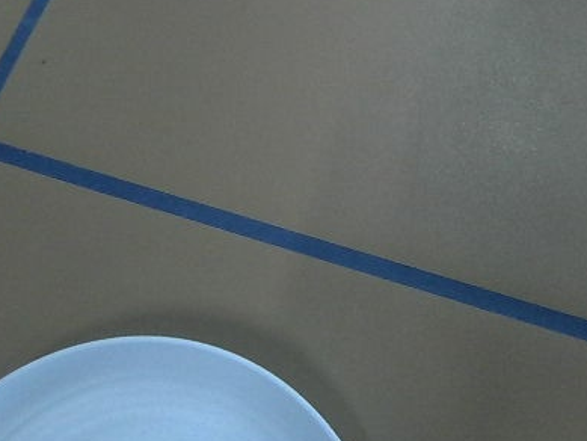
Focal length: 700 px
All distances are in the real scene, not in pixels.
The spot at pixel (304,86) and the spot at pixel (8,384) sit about 205 mm from each other.
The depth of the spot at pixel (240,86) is 387 mm.
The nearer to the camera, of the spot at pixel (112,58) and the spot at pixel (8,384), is the spot at pixel (8,384).
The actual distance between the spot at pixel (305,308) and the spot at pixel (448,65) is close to 153 mm.
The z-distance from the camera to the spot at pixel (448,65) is 374 mm.
